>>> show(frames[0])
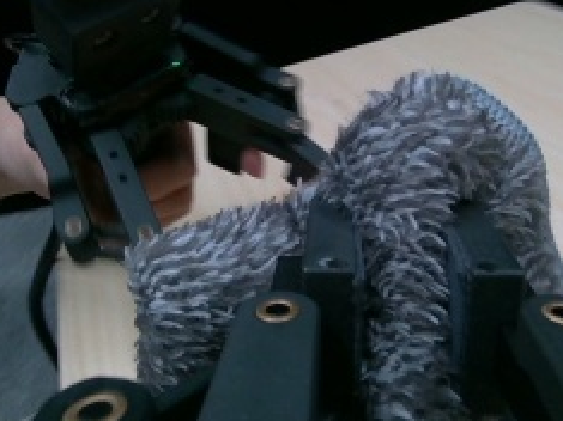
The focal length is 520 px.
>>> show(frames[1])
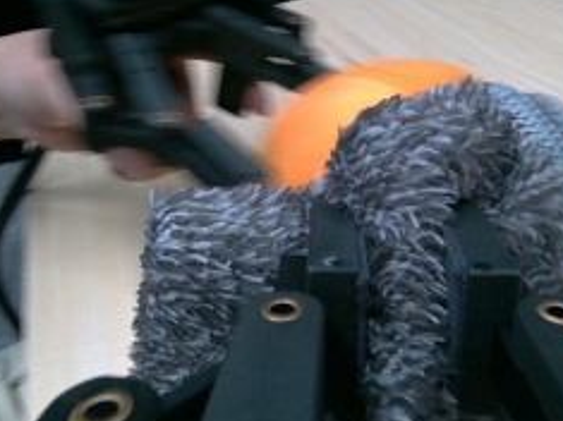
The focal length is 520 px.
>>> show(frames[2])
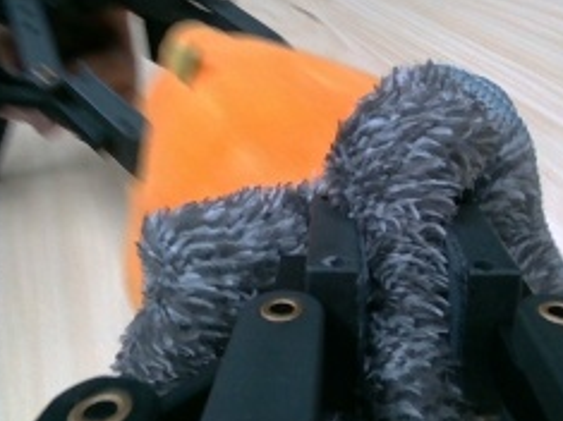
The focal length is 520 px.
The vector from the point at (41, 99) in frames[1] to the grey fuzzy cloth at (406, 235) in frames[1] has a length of 22.1 centimetres.
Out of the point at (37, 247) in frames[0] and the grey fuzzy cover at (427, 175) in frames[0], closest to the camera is the grey fuzzy cover at (427, 175) in frames[0].
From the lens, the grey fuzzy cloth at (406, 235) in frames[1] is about 8.2 centimetres away.
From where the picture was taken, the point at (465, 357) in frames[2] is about 7.4 centimetres away.
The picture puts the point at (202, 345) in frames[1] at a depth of 8.9 centimetres.
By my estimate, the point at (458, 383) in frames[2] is 7.6 centimetres from the camera.
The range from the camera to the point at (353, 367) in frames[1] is 7.6 centimetres.
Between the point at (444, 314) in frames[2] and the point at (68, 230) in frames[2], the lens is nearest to the point at (444, 314) in frames[2].
